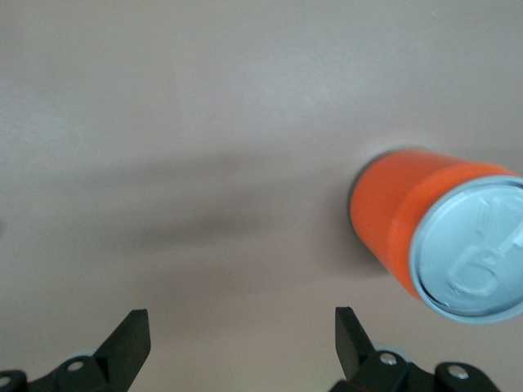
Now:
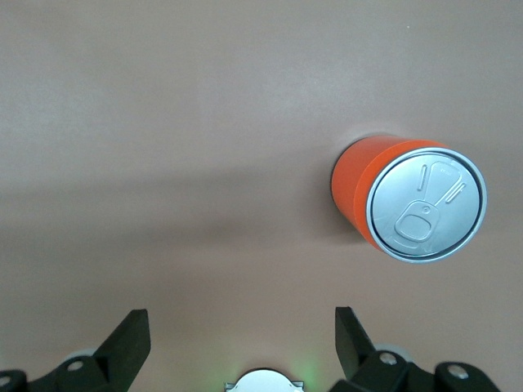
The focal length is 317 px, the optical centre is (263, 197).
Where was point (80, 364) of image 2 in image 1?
on the gripper
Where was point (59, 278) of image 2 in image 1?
[32, 345]
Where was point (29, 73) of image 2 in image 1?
out of view
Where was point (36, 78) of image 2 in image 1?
out of view
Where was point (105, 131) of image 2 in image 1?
[73, 169]
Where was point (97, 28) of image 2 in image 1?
[54, 46]
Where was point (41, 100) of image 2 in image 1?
out of view
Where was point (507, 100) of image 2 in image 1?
out of view
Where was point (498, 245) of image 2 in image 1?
out of view
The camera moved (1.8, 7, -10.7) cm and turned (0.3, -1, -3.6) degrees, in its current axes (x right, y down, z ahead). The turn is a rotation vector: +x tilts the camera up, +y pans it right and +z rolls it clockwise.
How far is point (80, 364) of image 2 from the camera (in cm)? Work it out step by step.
Same point in image 1: it moves with the camera, so can't triangulate
Depth by eye ~ 10.7 cm
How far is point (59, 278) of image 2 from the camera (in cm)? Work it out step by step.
Same point in image 1: (32, 345)
Lens distortion: small
With the camera's turn undone = (32, 345) rotated by (-0.3, 1, 3.6) degrees = (31, 331)
Disparity in y = 331 - 278 = 53 px
Pixels from centre = 331 - 197 = 134 px
Depth = (focal length * move down - pixels from centre * move ahead) / disparity = (317 * 7 - 134 * (-10.7)) / 53 = (2219 - (-1433.8)) / 53 = 3652.8 / 53 = 68.9 cm
